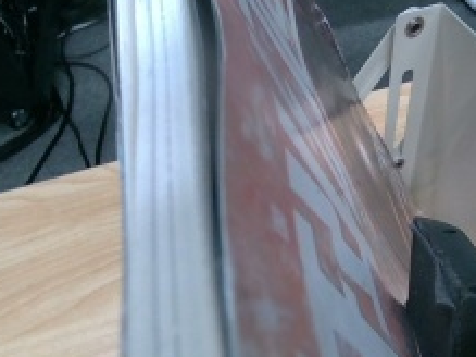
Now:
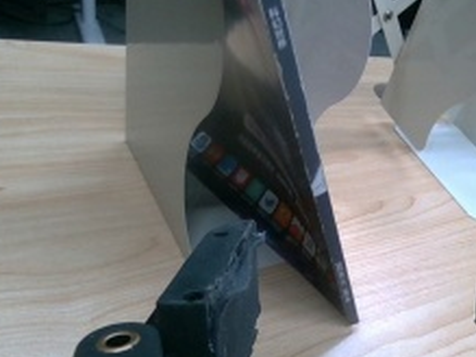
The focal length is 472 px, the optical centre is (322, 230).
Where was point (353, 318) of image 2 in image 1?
out of view
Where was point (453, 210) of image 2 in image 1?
out of view
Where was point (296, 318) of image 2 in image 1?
out of view
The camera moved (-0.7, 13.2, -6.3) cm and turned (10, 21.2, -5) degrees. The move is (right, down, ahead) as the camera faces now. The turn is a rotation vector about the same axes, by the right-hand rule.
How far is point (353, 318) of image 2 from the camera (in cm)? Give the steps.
In image 1: out of view, so can't triangulate
Estimated depth ≈ 27.3 cm
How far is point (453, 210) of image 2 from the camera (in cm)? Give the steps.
In image 1: out of view, so can't triangulate
Estimated depth ≈ 39.8 cm
